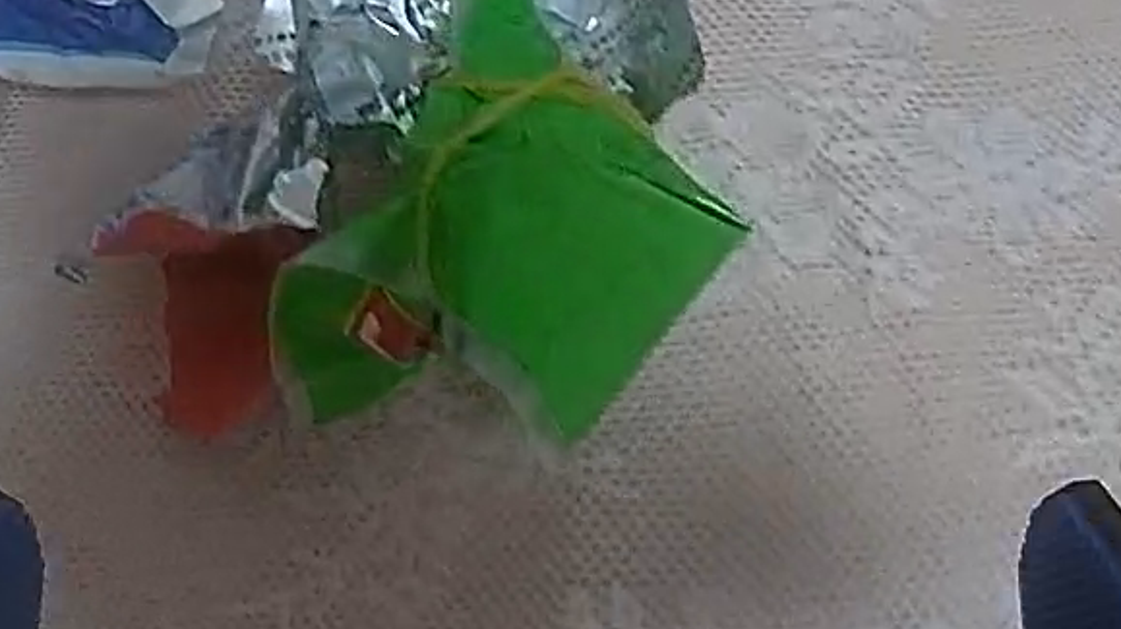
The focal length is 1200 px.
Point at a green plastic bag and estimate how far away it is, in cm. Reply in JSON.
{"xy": [535, 237], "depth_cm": 16.7}
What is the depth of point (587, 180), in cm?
17.4
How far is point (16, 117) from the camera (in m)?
0.251
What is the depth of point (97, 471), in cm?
21.3
